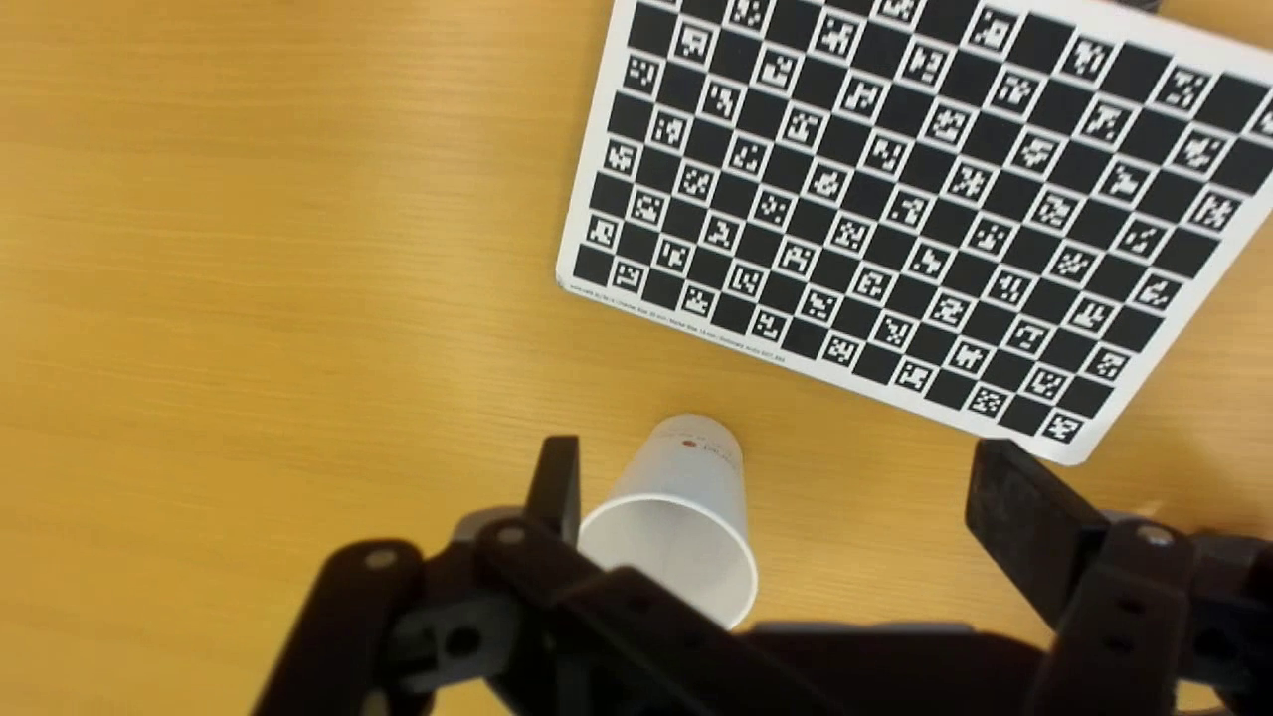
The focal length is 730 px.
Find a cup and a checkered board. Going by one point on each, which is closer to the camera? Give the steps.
Cup: pixel (664, 528), depth ≈ 42.3 cm
Checkered board: pixel (926, 195), depth ≈ 34.4 cm
Depths: 34.4 < 42.3
Answer: checkered board
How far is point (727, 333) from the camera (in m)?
0.400
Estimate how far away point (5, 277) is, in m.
0.502
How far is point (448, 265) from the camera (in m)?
0.428
